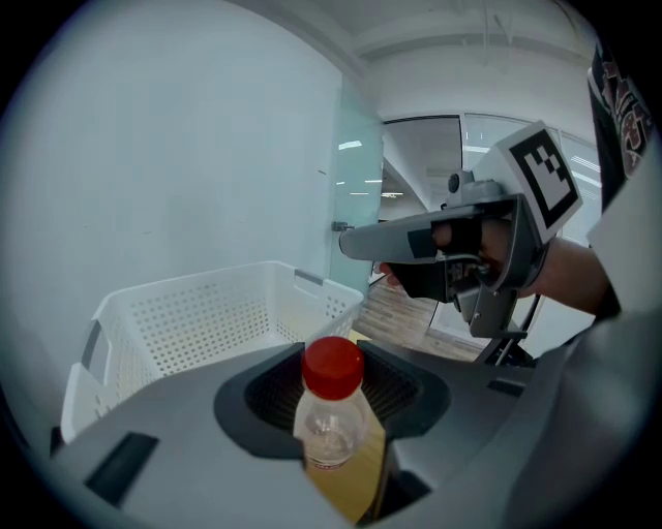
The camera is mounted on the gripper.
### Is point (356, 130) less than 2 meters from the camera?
Yep.

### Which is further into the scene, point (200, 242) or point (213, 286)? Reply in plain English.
Point (200, 242), it's more distant.

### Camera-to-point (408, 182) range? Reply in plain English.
About 3.53 meters.

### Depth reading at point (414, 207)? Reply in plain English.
4.80 meters, roughly.

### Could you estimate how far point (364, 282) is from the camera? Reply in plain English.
About 1.99 meters.

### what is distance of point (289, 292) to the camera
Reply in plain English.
Roughly 0.36 meters from the viewpoint.

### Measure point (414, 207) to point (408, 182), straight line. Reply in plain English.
Around 1.54 meters, point to point.

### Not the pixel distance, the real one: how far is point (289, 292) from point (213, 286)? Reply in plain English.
Approximately 0.18 meters.

